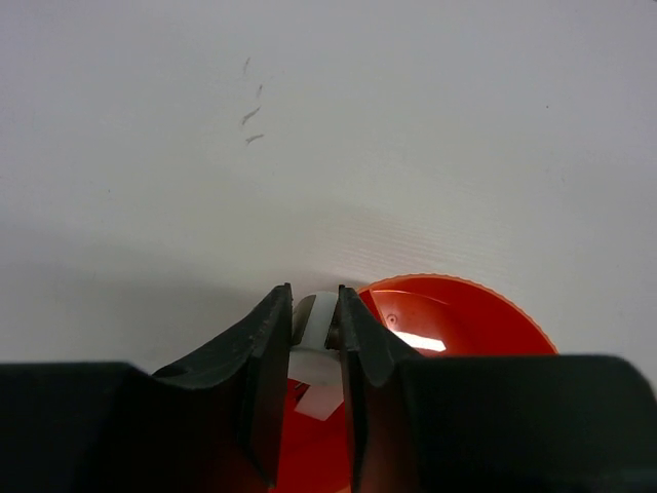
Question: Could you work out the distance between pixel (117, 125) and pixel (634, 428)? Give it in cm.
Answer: Approx. 30.8 cm.

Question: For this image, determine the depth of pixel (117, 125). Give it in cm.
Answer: Approx. 27.0 cm.

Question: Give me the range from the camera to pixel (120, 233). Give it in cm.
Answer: Approx. 25.8 cm.

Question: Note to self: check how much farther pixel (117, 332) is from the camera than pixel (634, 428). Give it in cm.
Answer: Approx. 21.7 cm.

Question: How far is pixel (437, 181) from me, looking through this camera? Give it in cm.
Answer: Approx. 29.9 cm.

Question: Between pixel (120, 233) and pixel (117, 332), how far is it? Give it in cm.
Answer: Approx. 6.2 cm.

